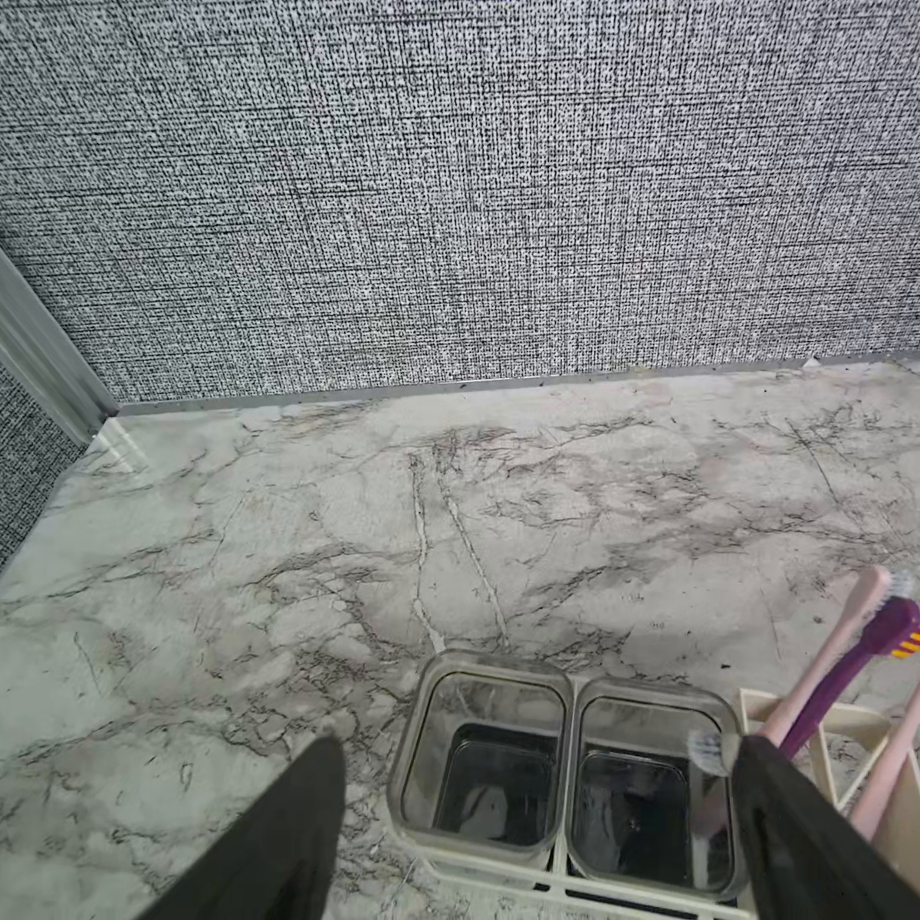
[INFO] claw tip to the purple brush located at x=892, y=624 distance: 16.0 cm.
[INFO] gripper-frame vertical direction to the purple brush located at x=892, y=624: Down.
